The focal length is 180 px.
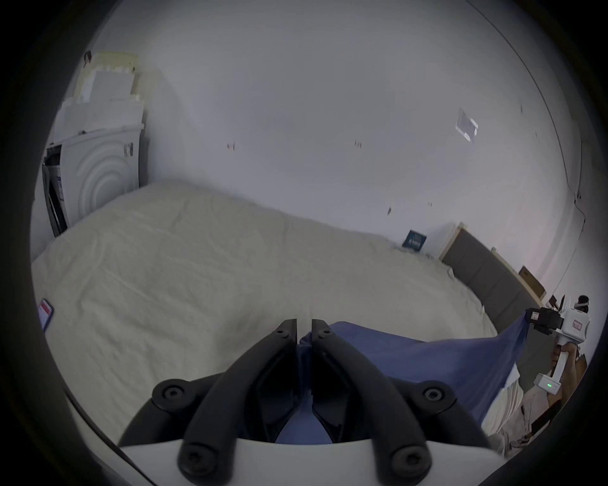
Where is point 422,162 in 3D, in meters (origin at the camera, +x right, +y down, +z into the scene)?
(0.711, -0.488, 0.855)

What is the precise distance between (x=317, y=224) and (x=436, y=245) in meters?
0.989

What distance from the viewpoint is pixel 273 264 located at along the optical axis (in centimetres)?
55.5

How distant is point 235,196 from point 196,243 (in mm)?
539

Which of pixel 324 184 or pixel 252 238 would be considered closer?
pixel 252 238

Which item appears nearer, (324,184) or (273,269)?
(273,269)

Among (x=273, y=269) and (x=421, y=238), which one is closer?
(x=273, y=269)

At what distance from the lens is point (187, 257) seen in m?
0.448

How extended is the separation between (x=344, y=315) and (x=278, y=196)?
73.7 centimetres

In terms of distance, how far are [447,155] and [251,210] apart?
123.8cm

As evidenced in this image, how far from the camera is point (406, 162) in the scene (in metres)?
0.863

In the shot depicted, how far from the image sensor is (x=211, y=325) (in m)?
0.321

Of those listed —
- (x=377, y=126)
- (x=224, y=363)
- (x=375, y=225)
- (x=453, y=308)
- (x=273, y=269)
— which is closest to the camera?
(x=224, y=363)

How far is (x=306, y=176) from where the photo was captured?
923 mm

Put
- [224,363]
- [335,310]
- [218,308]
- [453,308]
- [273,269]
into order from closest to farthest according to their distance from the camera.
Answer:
[224,363] → [218,308] → [335,310] → [273,269] → [453,308]

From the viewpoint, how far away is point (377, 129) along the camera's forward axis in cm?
78.1

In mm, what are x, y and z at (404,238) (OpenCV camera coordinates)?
(695, -33, 1121)

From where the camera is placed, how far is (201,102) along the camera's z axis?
677 millimetres

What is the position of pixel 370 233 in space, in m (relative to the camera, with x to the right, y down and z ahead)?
(0.419, -0.064, 1.084)

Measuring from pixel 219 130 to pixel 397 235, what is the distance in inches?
49.63

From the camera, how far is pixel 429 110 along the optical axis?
26.68 inches

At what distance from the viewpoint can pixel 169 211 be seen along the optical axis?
593mm

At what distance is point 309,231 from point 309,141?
47.0 cm
